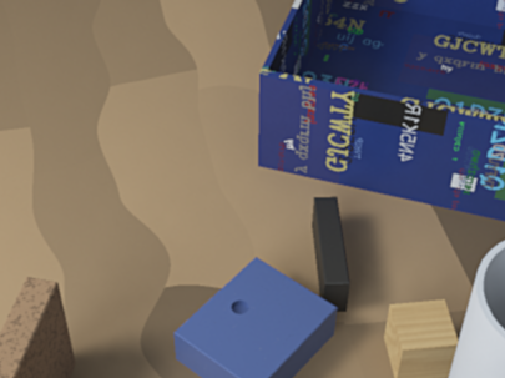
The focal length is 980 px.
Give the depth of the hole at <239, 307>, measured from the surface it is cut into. 0.4 cm
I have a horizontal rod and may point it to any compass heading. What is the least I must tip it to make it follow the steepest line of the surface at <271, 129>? 90 degrees
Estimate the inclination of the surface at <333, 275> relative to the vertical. 90 degrees
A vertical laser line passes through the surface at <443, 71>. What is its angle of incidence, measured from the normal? 0 degrees
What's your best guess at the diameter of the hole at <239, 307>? 0.9 cm
